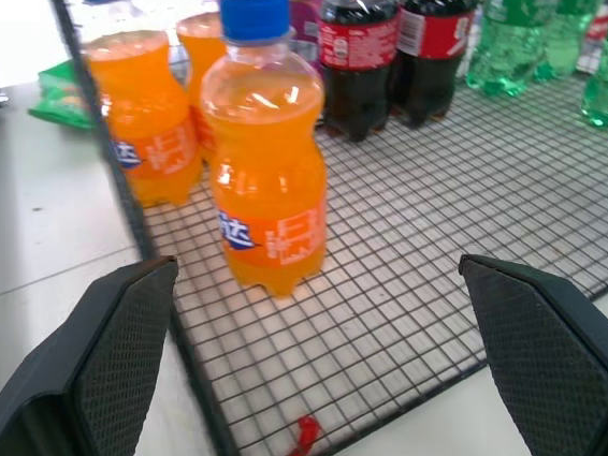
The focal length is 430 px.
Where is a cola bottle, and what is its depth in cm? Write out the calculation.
Location: (358, 31)
Endpoints: (320, 53), (393, 55)
Size in the image = √((393 − 320)² + (55 − 53)²) = 73 px
True size ≈ 5.6 cm
Depth = focal length × true size ÷ size in the image = 430 × 5.6 ÷ 73 = 33.0 cm
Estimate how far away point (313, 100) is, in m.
0.19
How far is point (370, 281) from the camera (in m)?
0.26
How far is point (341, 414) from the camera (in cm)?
20.0
